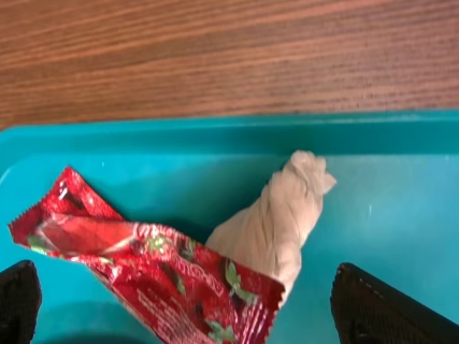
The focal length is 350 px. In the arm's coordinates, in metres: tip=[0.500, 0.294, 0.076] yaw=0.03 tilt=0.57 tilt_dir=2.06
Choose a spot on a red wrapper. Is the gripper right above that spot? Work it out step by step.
Red wrapper: at (200, 299)
Going straight down, the gripper lands at: (209, 254)
Offset right in the image ≈ -0.006 m
Offset up in the image ≈ -0.019 m
Image right, in the arm's axes = (cos(yaw), sin(yaw)) = (cos(0.03), sin(0.03)) = (1.000, 0.030)
Image up, in the arm's axes = (-sin(yaw), cos(yaw)) = (-0.030, 1.000)
Move = offset right · image right + offset up · image up = -0.006 · (1.000, 0.030) + (-0.019) · (-0.030, 1.000) = (-0.005, -0.019) m
Target = tip + move = (0.500, 0.294) + (-0.005, -0.019) = (0.495, 0.275) m
Length of the move = √((-0.005)² + (-0.019)²) = 0.01965 m
Lined up (within 0.02 m)? 0.01965 < 0.02, so yes
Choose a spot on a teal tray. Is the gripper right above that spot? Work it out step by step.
Teal tray: at (425, 220)
Going straight down, the gripper lands at: (209, 254)
Offset right in the image ≈ 0.084 m
Offset up in the image ≈ 0.010 m
Image right, in the arm's axes = (cos(yaw), sin(yaw)) = (cos(0.03), sin(0.03)) = (1.000, 0.030)
Image up, in the arm's axes = (-sin(yaw), cos(yaw)) = (-0.030, 1.000)
Move = offset right · image right + offset up · image up = 0.084 · (1.000, 0.030) + 0.010 · (-0.030, 1.000) = (0.084, 0.013) m
Target = tip + move = (0.500, 0.294) + (0.084, 0.013) = (0.584, 0.307) m
Length of the move = √(0.084² + 0.013²) = 0.085 m
Lined up (within 0.02 m)? 0.085 ≥ 0.02, so no
